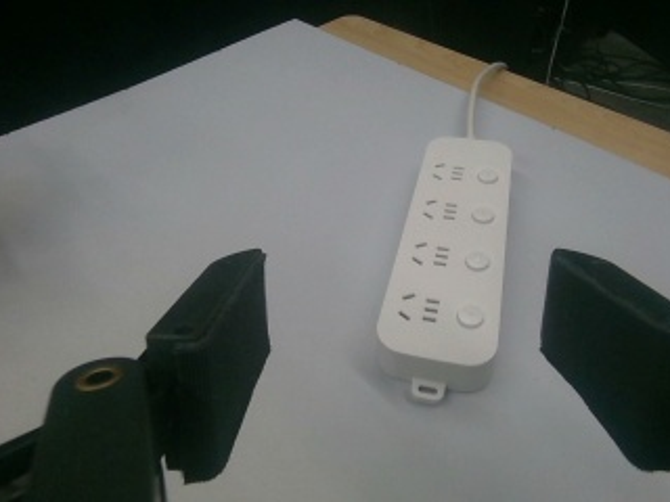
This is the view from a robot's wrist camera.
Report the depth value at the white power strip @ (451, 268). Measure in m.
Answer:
0.278m
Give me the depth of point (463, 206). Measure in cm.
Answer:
31.4cm
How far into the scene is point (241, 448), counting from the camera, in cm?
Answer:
24.9cm
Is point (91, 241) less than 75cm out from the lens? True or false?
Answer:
true
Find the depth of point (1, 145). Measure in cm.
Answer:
47.2cm
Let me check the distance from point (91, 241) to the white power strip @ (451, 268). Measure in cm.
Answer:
28.0cm
